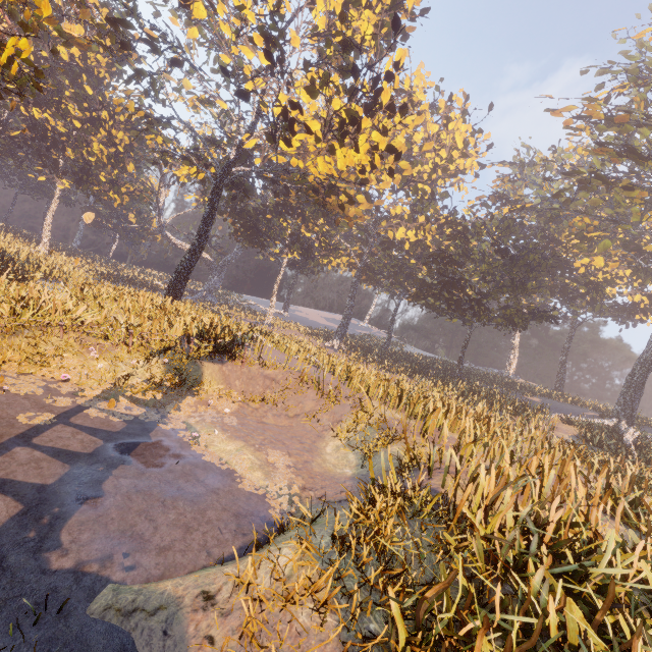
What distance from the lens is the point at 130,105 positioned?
22875mm

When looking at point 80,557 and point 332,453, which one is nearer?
point 80,557

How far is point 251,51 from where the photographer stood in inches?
682

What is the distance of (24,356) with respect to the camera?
9.68m

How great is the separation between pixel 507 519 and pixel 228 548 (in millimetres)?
4659

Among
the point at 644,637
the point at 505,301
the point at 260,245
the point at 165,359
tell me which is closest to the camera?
the point at 644,637

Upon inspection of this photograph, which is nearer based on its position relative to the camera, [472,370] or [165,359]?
[165,359]

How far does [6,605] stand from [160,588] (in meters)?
1.56

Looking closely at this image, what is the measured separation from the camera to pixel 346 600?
13.0 ft

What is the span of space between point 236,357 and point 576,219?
1180 inches

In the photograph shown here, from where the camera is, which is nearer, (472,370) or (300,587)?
(300,587)

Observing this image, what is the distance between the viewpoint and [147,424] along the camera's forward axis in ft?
29.2

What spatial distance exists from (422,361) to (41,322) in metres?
41.1

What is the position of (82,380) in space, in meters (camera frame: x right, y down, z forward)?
(-7.50, 1.68, 10.02)

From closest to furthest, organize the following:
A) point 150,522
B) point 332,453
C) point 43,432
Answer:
point 150,522 → point 43,432 → point 332,453

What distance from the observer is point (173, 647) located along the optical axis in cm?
365

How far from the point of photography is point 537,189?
4709 centimetres

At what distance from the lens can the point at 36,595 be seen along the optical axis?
12.5 ft

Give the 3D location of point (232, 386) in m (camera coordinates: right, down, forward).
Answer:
(-3.56, 2.31, 12.44)

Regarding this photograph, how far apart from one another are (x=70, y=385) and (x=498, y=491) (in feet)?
37.1

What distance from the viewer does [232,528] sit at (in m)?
6.02

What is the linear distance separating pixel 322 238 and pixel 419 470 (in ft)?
122

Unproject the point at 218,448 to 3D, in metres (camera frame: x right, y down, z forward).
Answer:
(-2.88, 3.29, 8.73)
